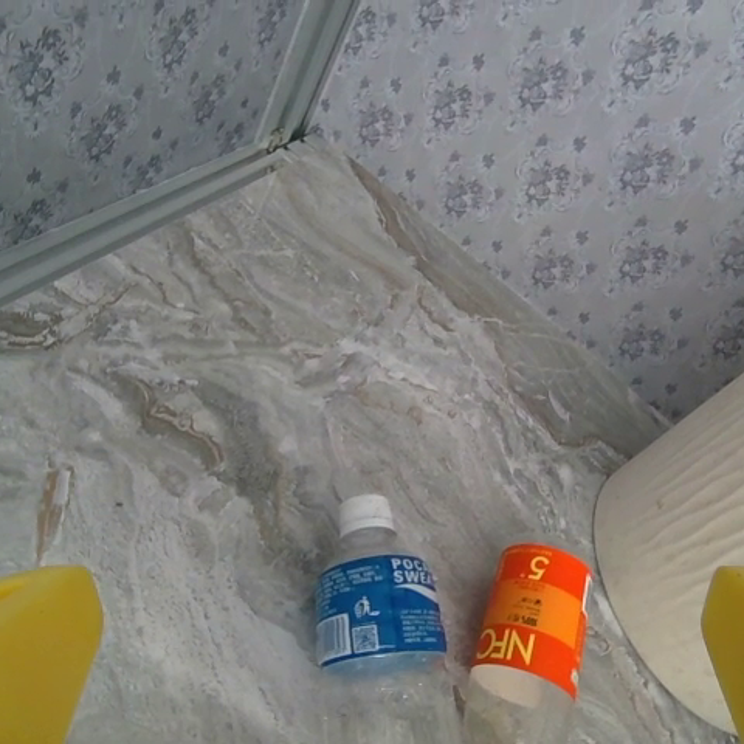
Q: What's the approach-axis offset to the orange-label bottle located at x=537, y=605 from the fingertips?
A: It's 18.5 centimeters.
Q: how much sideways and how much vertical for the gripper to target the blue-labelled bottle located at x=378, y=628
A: Adjust 0.9 centimeters left and 16.4 centimeters down.
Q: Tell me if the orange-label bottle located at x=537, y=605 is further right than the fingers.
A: yes
